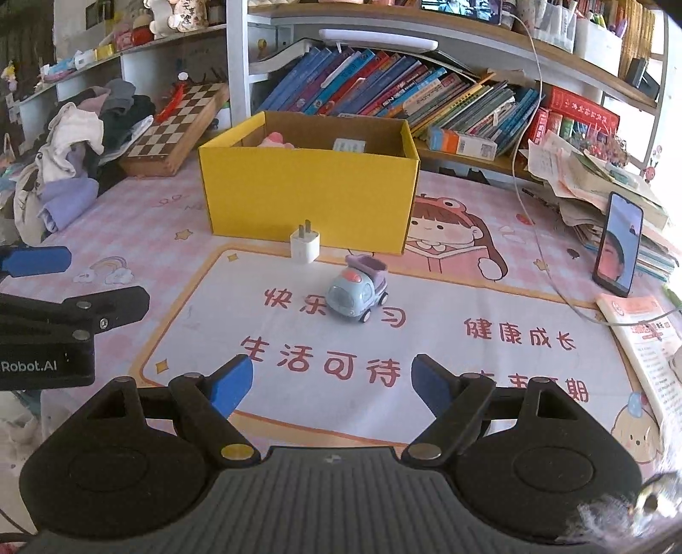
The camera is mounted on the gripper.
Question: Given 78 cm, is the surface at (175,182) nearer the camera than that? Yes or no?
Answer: yes

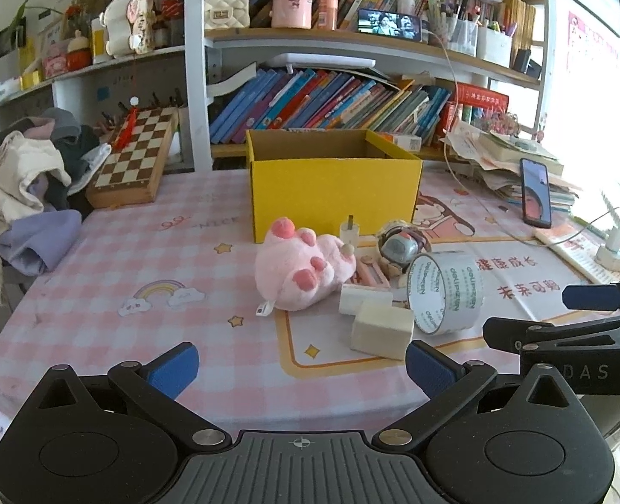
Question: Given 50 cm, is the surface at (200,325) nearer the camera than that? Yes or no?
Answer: yes

